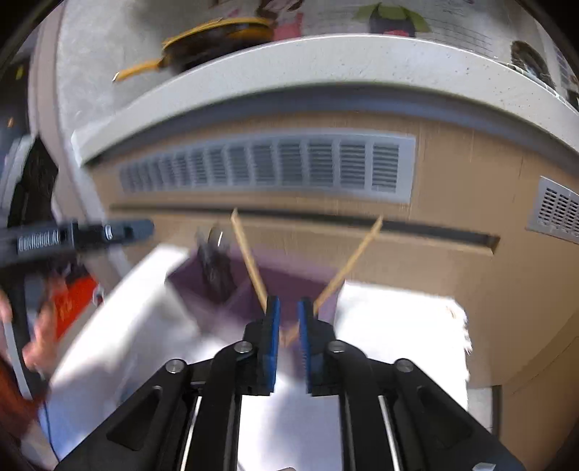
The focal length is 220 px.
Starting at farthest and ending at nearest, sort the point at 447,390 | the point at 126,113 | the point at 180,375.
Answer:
the point at 126,113 → the point at 447,390 → the point at 180,375

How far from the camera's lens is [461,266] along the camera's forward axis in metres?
0.245

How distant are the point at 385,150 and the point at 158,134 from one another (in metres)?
0.350

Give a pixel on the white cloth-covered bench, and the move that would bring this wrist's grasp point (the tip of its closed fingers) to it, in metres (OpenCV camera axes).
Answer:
(398,326), offset (0.145, 0.071, 0.127)

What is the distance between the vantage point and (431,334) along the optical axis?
0.232 m

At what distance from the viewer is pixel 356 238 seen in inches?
11.44

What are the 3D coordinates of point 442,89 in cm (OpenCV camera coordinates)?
(14.3, -14.4, 13.0)

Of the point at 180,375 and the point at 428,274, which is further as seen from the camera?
the point at 428,274

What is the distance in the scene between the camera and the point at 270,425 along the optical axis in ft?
0.584

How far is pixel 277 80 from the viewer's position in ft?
0.600

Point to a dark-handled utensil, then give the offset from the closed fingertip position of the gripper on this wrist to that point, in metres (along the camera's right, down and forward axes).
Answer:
(215, 261), offset (-0.093, -0.016, 0.145)

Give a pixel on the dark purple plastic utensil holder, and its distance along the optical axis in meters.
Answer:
(290, 286), 0.235 meters

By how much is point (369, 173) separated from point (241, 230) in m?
0.216

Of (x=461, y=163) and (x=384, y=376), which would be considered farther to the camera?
(x=461, y=163)

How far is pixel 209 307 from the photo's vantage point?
194 millimetres

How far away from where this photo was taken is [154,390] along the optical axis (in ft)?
0.179

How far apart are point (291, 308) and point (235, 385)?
185 mm

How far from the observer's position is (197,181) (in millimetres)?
330

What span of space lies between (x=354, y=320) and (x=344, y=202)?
0.155 metres

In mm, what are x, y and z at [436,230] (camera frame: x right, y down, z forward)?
(192, -19, 243)
